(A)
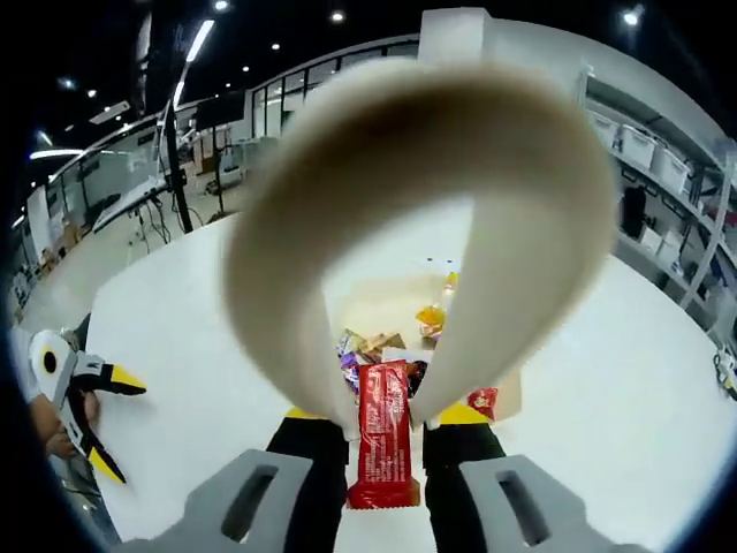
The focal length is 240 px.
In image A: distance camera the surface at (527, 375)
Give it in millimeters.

About 226 mm from the camera.

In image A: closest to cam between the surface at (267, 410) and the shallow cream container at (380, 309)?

The surface at (267, 410) is in front.

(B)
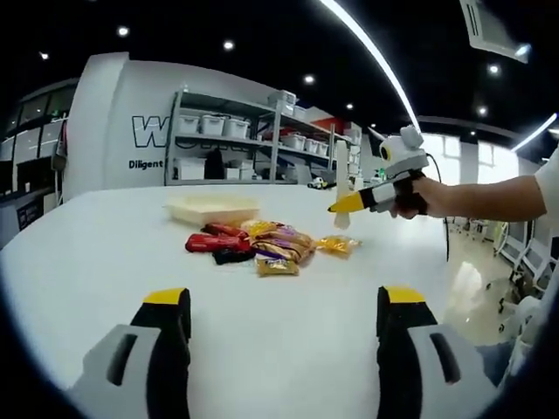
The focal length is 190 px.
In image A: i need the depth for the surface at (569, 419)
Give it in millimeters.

175 mm.

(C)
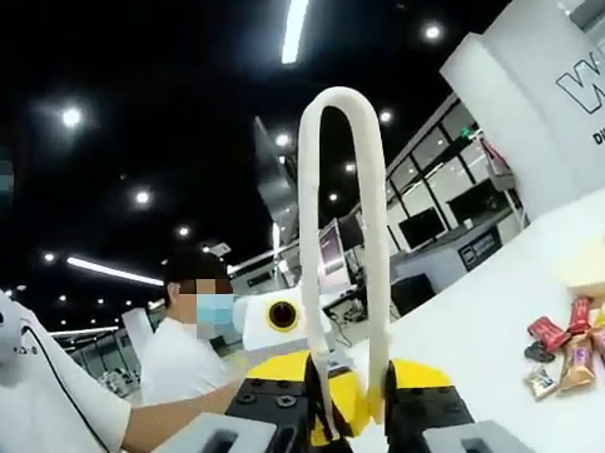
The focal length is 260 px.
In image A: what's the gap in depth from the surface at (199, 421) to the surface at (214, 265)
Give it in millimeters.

Estimated 192 mm.

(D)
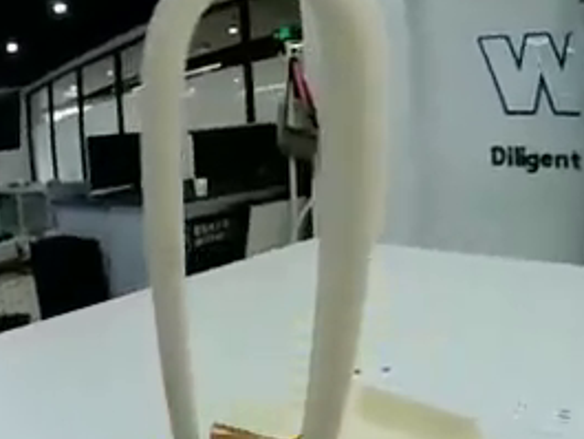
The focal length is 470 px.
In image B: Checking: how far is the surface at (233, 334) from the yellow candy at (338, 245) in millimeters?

195 mm or so.

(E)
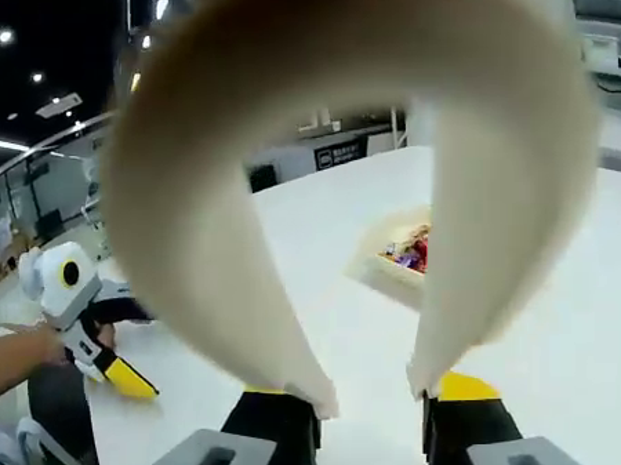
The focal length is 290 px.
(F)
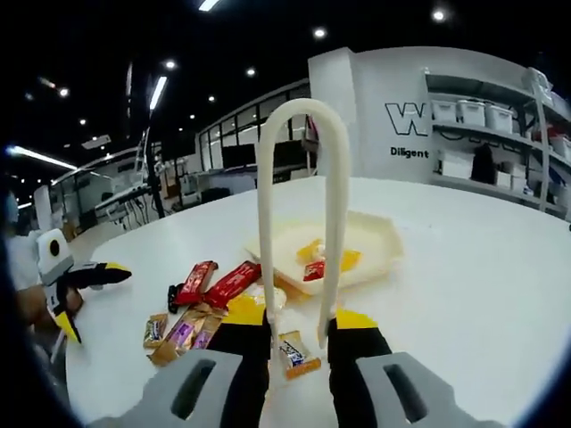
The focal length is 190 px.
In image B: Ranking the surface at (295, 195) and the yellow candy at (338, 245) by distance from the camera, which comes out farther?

The surface at (295, 195), it's more distant.

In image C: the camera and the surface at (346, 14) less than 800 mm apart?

no

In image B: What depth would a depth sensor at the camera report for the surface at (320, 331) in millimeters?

About 110 mm from the camera.

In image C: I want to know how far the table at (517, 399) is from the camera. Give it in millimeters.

Roughly 149 mm.

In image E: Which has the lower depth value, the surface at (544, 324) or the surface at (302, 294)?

Should be the surface at (544, 324).

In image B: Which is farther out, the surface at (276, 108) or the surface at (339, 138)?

Probably the surface at (339, 138).

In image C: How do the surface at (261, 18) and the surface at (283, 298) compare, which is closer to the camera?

The surface at (283, 298), I think.

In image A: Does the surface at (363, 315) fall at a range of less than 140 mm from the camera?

no

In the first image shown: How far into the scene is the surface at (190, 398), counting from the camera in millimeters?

Somewhere near 169 mm.

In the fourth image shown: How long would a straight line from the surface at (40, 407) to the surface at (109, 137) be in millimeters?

About 2595 mm apart.

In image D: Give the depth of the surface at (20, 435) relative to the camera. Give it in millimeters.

Estimated at 348 mm.

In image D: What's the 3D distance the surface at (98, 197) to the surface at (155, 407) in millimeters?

The distance is about 2656 mm.

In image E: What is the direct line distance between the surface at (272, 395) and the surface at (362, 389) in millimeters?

About 130 mm, straight-line.

